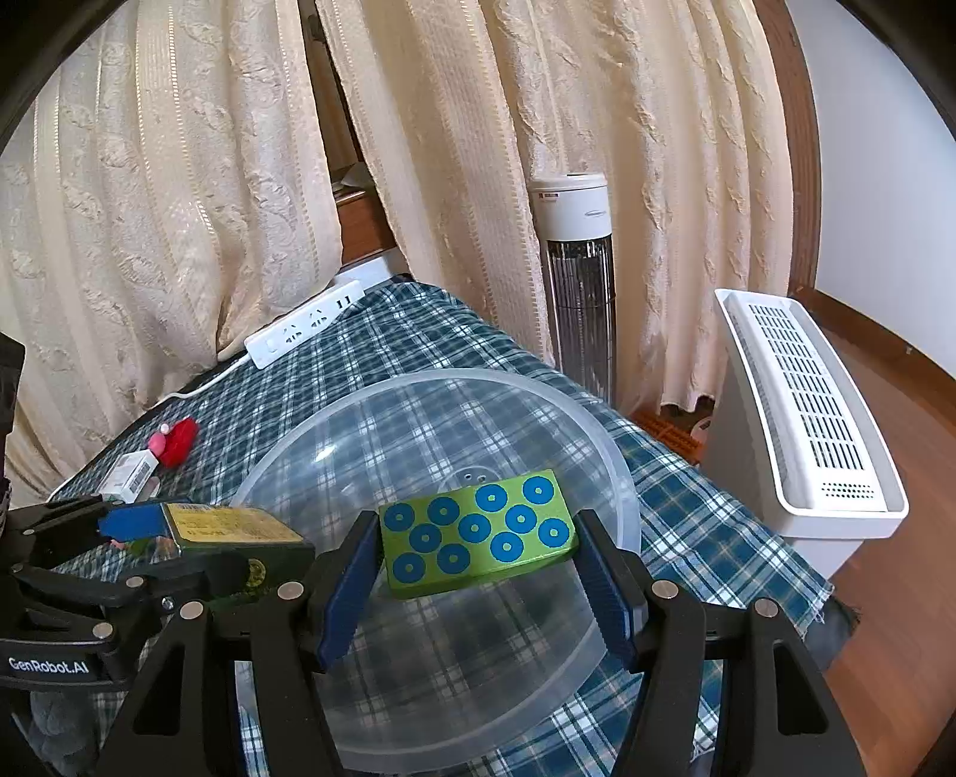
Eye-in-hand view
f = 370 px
The white appliance at <794, 441> is fixed in place; which horizontal direction should the green dotted block at <486, 532> be shifted to reach it?
Answer:
right
The green dotted block at <486, 532> is staying where it is; to get the white appliance at <794, 441> there, must it go farther from the camera or closer to it?
Answer:
closer
